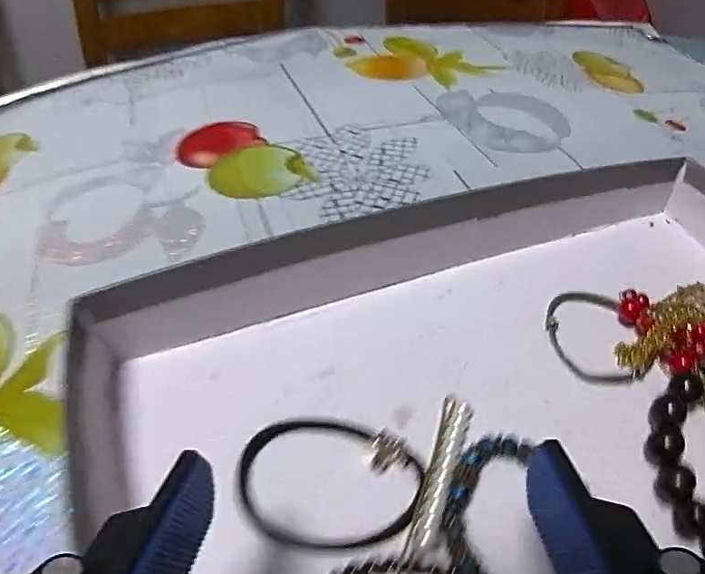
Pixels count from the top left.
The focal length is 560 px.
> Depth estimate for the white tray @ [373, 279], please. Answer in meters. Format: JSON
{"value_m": 0.220}
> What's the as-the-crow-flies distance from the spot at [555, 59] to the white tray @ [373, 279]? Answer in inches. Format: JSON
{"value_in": 13.3}
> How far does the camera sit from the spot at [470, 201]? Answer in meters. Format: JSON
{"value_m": 0.217}
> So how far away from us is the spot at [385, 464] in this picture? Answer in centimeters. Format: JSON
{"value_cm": 16.9}
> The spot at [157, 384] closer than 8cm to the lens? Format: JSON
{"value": false}
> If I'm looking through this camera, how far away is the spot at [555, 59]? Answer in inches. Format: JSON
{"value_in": 17.2}
